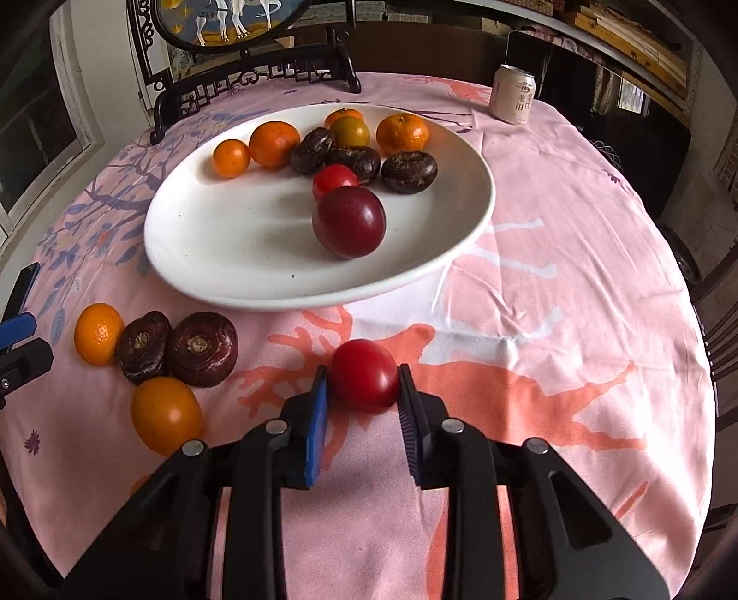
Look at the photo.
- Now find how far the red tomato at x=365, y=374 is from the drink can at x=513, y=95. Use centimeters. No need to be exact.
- 42 centimeters.
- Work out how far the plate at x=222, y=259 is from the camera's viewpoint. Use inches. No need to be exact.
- 6 inches.
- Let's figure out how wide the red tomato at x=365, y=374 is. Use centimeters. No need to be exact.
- 3 centimeters.
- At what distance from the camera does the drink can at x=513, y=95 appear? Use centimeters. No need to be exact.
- 28 centimeters.
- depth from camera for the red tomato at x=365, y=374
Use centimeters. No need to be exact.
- 11 centimeters.
